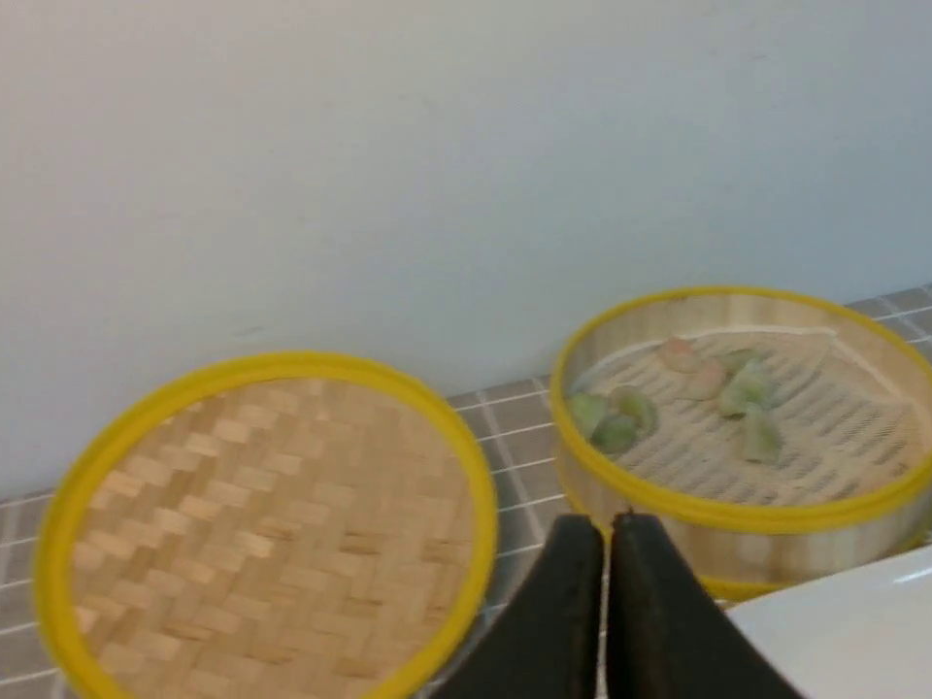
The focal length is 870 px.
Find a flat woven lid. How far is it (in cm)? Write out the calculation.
Position in the image: (265, 525)
Edge pixels: (44, 525), (497, 525)
Span in pixels = 497 − 44 = 453 px
Actual span ≈ 26.4 cm
Distance from the camera = focal length × actual span ÷ span in pixels = 870 × 26.4 ÷ 453 = 50.7 cm
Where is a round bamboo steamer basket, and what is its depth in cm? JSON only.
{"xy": [817, 515], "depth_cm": 49.0}
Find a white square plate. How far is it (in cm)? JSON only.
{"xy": [895, 602], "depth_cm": 50.8}
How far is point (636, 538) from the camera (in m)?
0.105
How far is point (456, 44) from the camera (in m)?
0.568
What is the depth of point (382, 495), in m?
0.562
